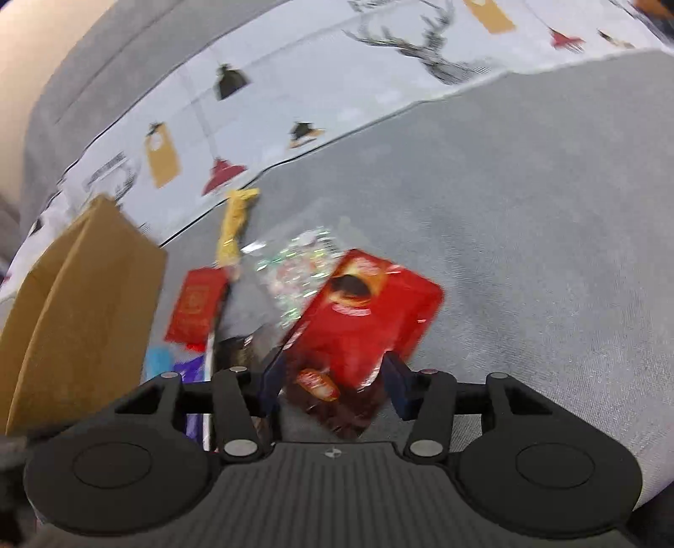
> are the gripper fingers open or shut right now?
open, with a gap between
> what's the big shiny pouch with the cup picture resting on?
It's lying on the grey fabric surface.
> Depth reading at the point at x=186, y=137? A rough figure will do. Use a full sentence.
The estimated depth of the point at x=186, y=137 from the camera is 44 centimeters.
> From this vantage point, how far off is the red coffee pouch at pixel x=366, y=315? A rough figure will do. Use a full sentence.
The red coffee pouch at pixel x=366, y=315 has a depth from the camera of 19 centimeters.
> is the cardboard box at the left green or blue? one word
Brown
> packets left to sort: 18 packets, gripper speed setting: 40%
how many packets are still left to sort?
There are 18 packets left to sort.
